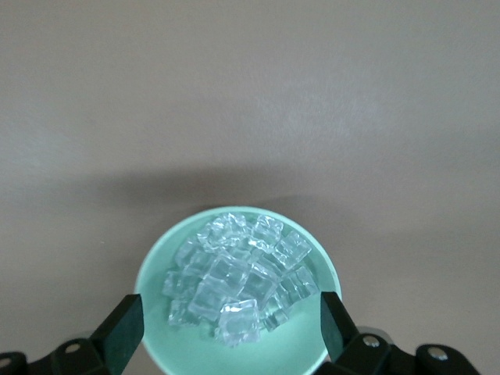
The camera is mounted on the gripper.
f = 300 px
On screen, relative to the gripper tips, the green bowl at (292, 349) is lower.
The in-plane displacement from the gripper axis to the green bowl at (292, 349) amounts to 4.1 cm right and 6.1 cm down.
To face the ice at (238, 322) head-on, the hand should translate 0.1 cm right and 4.8 cm down.
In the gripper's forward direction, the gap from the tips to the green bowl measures 4.5 cm.
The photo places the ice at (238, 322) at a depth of 22.7 cm.
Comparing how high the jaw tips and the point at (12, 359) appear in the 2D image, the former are higher.
